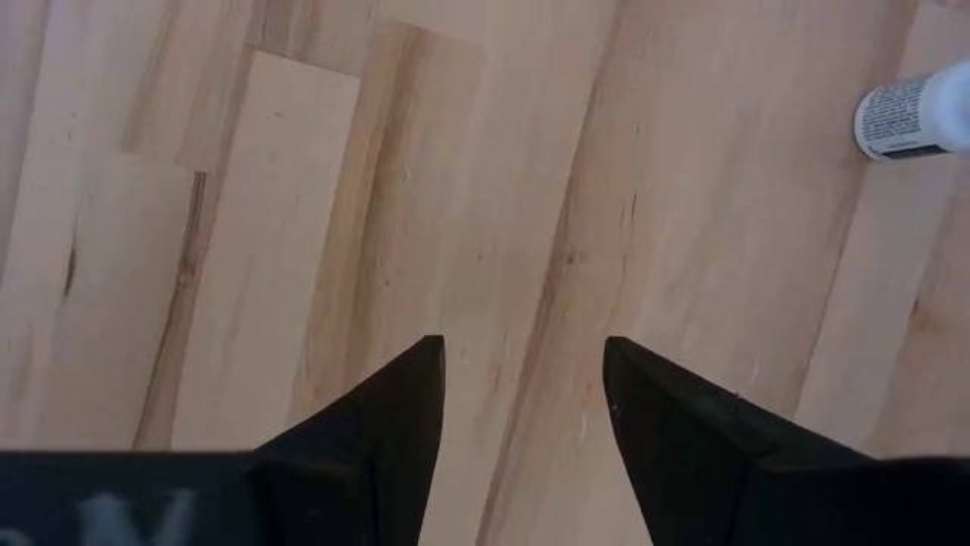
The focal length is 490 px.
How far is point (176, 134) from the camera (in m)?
0.188
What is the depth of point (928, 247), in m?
0.237
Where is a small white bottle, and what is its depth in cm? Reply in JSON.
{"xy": [914, 111], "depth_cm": 19.8}
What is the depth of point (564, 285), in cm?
21.5
